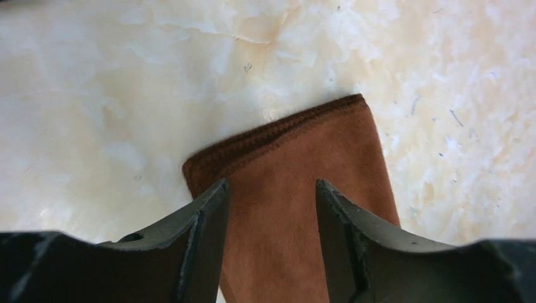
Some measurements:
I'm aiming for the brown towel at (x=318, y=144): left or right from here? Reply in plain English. In the photo, the brown towel at (x=318, y=144) is found to the right of the gripper.
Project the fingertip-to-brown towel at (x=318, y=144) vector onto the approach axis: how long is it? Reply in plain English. The approach depth from the fingertips to the brown towel at (x=318, y=144) is about 5.3 cm.
